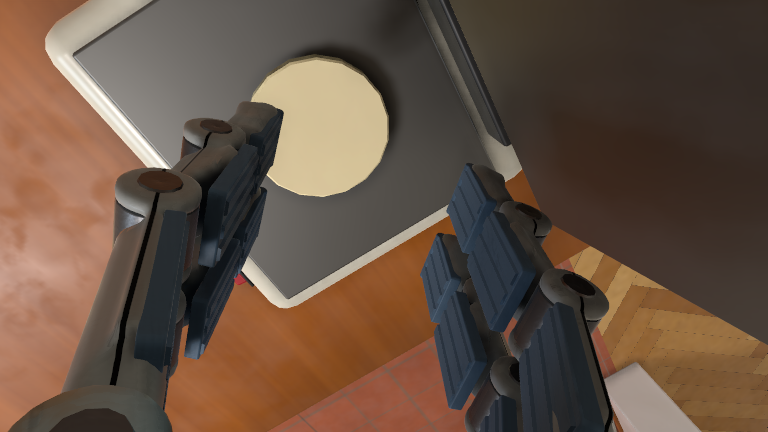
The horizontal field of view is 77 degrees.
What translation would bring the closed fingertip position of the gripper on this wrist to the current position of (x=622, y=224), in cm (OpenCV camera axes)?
(9.4, 0.0, 2.4)

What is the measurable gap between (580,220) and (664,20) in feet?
0.356

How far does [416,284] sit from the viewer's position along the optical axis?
1.260 feet

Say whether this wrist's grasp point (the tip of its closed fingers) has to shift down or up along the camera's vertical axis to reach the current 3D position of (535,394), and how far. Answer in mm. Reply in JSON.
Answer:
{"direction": "down", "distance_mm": 31}

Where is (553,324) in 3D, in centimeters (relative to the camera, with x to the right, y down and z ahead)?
(3.3, 2.1, 9.4)

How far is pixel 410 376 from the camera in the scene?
1476mm

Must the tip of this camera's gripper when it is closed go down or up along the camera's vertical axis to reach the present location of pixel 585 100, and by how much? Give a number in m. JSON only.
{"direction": "up", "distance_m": 0.038}

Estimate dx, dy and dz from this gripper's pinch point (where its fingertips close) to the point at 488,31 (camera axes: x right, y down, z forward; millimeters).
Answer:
(45, -68, 21)

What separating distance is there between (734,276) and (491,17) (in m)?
0.109

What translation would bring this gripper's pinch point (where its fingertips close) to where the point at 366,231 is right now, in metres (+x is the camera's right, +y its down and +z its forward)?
(-0.002, 0.006, 0.137)

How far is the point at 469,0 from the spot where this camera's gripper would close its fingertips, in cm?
8.9

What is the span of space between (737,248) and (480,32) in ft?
0.350

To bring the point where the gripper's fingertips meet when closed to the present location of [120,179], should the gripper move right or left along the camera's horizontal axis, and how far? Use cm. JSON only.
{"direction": "left", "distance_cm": 4.0}

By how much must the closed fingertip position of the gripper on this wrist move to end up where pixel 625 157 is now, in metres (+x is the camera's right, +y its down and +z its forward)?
(0.082, -0.021, -0.003)

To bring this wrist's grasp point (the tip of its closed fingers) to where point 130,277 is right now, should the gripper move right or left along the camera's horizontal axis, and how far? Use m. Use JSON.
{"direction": "left", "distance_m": 0.028}

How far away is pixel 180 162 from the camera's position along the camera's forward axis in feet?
0.363

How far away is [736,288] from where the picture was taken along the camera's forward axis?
0.139m

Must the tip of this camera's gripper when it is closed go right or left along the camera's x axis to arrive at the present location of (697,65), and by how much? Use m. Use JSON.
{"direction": "right", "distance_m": 0.076}

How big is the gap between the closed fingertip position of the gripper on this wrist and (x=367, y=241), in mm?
140

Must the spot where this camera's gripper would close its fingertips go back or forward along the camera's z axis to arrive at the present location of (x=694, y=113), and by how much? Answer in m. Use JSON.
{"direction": "back", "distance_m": 0.036}
